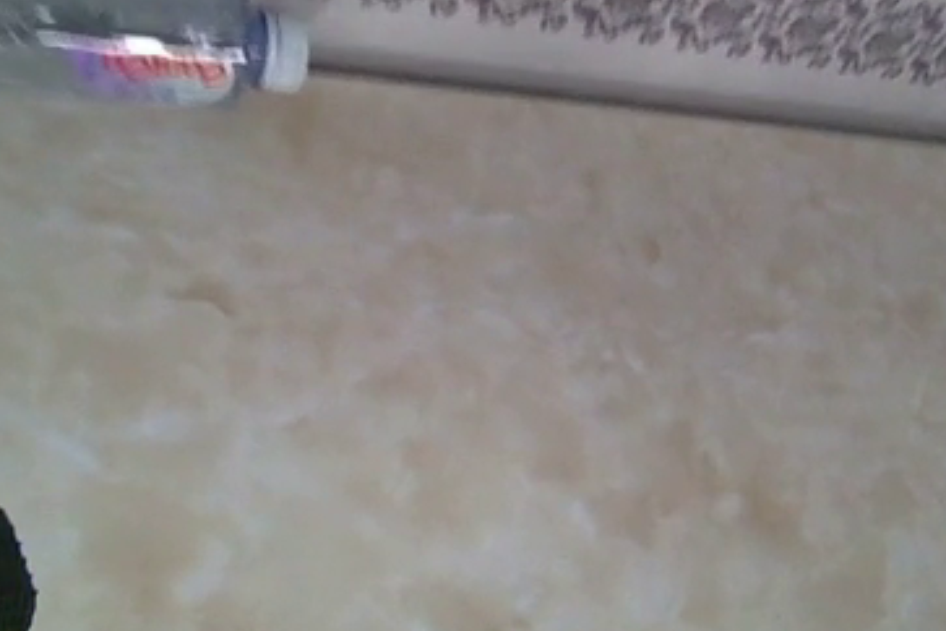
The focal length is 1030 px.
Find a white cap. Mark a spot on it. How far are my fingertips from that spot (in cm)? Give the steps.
Where the fingertips would meet: pixel (528, 562), depth ≈ 9.4 cm
White cap: pixel (285, 37), depth ≈ 43.4 cm
Ahead = object depth − fingertip depth = 43.4 − 9.4 = 34.0 cm
Right of the fingertips ≈ -10.0 cm
Down from the fingertips ≈ -9.8 cm
Distance = √(ahead² + right² + down²) = √(34.0² + (-10.0)² + (-9.8)²) = 36.8 cm
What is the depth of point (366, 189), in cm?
46.9
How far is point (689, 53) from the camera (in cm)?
56.3
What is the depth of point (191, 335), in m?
0.403
